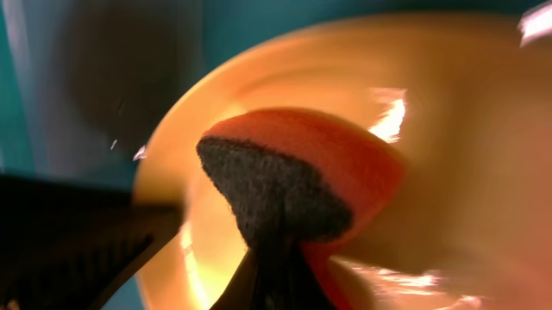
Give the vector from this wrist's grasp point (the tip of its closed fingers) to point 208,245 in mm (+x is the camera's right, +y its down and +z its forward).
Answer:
(-29, 6, 30)

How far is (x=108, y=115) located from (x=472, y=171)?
6.19 inches

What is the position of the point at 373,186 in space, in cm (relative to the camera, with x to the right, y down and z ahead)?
(3.1, 1.0, 8.8)

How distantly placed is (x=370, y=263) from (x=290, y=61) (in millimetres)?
74

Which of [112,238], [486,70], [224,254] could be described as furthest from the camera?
[224,254]

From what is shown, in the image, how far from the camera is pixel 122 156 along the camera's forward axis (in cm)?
14.6

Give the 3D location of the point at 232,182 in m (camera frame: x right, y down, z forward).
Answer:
(-0.012, 0.009, 0.085)

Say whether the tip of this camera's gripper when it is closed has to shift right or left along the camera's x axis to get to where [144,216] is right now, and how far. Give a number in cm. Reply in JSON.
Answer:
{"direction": "left", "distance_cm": 4.6}

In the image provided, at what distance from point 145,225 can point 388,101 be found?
0.311 feet

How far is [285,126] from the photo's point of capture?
0.09 meters

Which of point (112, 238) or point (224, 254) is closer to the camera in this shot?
point (112, 238)

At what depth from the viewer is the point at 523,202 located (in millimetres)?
74

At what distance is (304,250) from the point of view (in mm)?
85

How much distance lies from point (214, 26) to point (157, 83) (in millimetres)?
39

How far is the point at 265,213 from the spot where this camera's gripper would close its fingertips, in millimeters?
22

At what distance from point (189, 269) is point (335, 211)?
8.2cm

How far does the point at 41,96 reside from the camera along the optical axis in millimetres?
166

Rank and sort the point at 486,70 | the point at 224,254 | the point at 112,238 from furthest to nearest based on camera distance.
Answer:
the point at 224,254, the point at 112,238, the point at 486,70

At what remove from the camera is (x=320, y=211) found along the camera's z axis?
0.08 metres

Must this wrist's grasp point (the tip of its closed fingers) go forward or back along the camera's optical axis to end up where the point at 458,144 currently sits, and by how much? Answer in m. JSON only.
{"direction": "back", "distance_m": 0.017}

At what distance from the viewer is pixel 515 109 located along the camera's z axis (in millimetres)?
70

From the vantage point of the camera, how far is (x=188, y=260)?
5.10 inches

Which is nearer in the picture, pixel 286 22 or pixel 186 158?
pixel 286 22

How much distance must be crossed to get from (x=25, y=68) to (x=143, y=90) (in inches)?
3.89

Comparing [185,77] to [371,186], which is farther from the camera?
[185,77]

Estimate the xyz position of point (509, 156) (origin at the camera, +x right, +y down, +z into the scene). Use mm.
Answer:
(62, 1, 73)

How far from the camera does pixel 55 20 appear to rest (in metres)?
0.14
